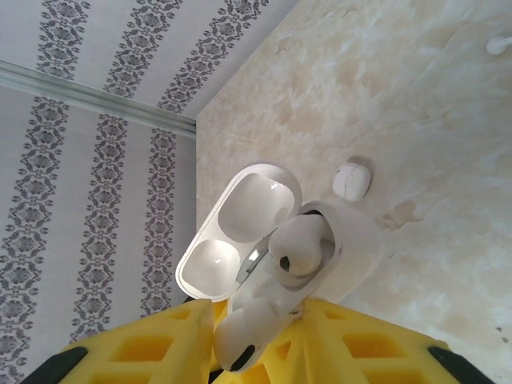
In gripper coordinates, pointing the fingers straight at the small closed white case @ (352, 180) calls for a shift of 0.116 m right and 0.076 m down.
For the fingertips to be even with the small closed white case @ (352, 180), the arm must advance 0.279 m.
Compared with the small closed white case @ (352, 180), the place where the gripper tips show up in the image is lower.
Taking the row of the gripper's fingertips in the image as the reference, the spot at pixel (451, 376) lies below it.
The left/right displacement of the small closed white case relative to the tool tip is 0.116 m right.
